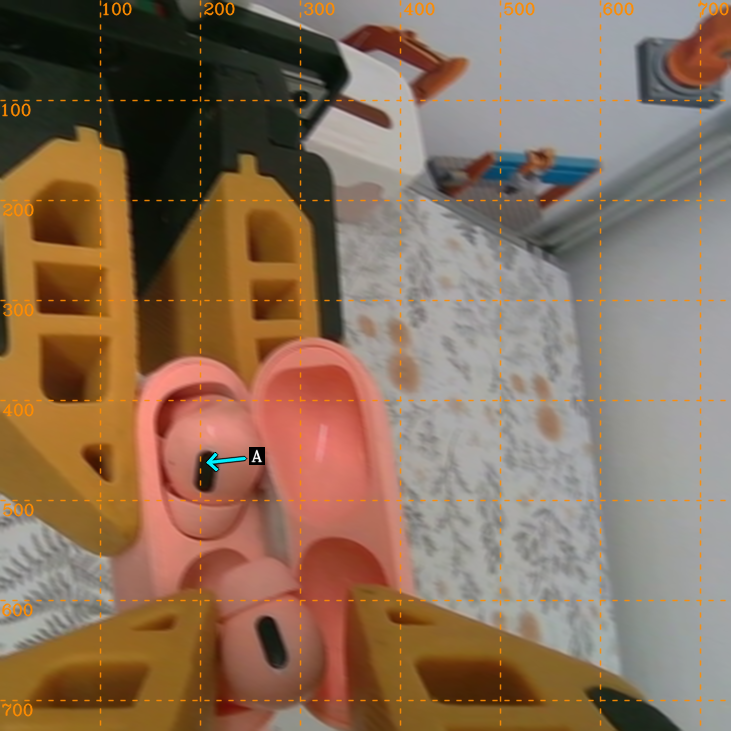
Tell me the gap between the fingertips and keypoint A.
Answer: 2.5 centimetres
